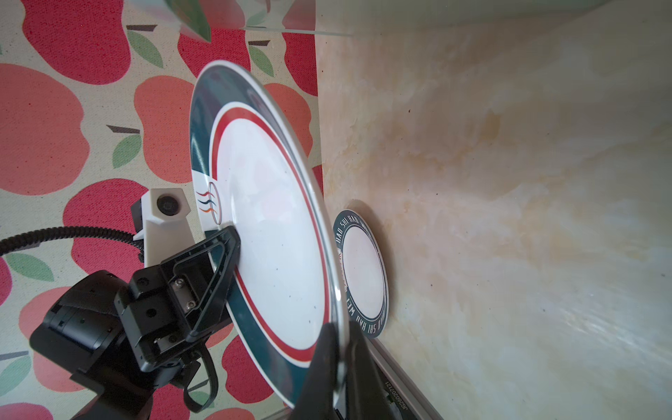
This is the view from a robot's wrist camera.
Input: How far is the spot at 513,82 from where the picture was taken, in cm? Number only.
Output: 15.3
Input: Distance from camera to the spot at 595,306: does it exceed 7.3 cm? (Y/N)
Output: Y
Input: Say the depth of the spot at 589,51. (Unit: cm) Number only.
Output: 12.0
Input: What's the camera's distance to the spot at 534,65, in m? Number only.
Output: 0.141
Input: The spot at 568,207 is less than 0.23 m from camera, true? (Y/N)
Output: Y
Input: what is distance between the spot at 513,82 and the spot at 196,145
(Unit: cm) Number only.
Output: 22.5
